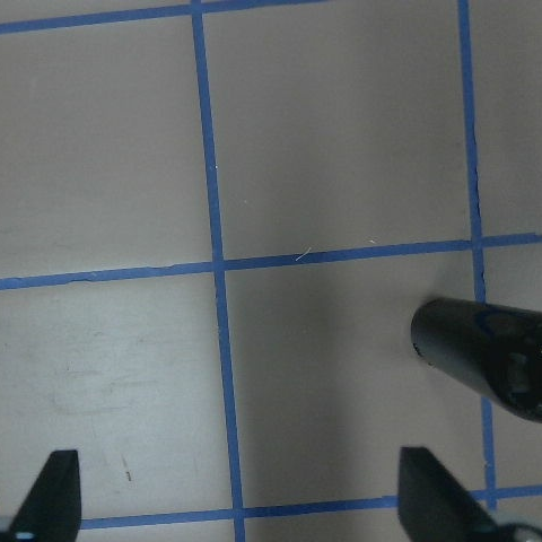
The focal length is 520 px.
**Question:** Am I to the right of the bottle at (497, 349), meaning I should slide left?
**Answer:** no

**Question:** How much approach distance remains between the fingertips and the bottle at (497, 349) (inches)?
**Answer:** 7.3 inches ahead.

